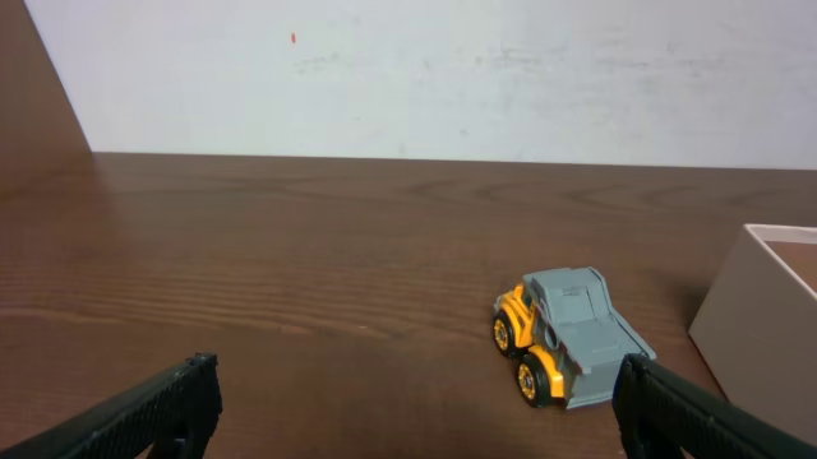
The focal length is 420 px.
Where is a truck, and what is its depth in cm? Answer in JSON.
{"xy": [559, 330], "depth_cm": 24.7}
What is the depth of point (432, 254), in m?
0.419
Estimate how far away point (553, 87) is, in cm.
54.5
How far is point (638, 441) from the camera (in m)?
0.089
